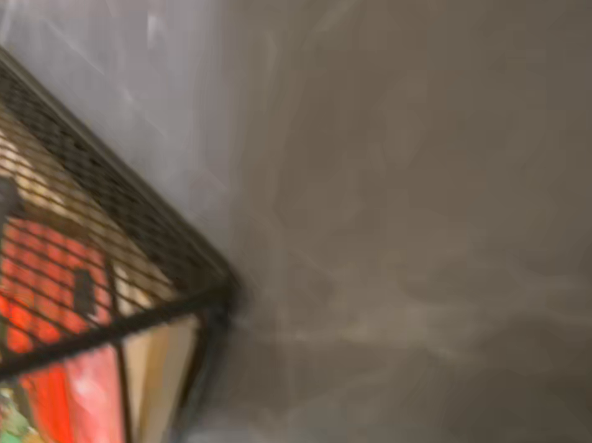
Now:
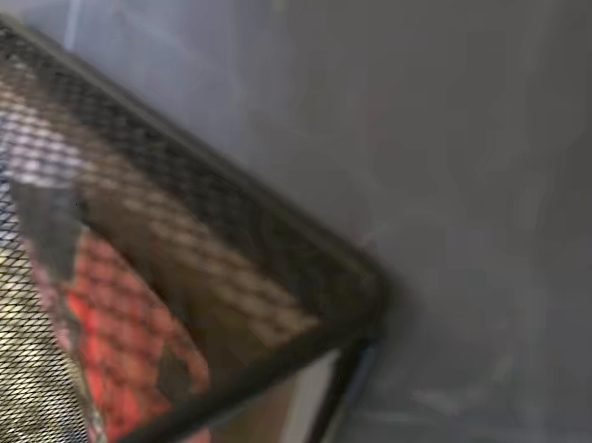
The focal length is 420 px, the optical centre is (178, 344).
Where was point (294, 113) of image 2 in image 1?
[160, 120]
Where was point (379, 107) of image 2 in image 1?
[205, 122]
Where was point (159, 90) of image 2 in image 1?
[73, 91]
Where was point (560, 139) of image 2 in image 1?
[283, 150]
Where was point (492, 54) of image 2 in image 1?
[253, 97]
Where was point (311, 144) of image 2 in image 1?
[170, 143]
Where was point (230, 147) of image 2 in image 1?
[121, 141]
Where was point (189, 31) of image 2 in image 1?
[95, 50]
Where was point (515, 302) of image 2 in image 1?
[272, 249]
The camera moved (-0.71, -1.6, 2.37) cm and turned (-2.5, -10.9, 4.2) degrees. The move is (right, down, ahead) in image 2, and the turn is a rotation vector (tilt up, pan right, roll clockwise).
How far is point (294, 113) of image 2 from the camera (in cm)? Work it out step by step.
Same point in image 1: (160, 120)
Lens distortion: small, but non-square pixels can throw off triangulation
Depth by eye ~ 5.9 cm
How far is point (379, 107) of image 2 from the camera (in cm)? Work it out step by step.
Same point in image 1: (205, 122)
Lens distortion: small, but non-square pixels can throw off triangulation
Depth by eye ~ 4.9 cm
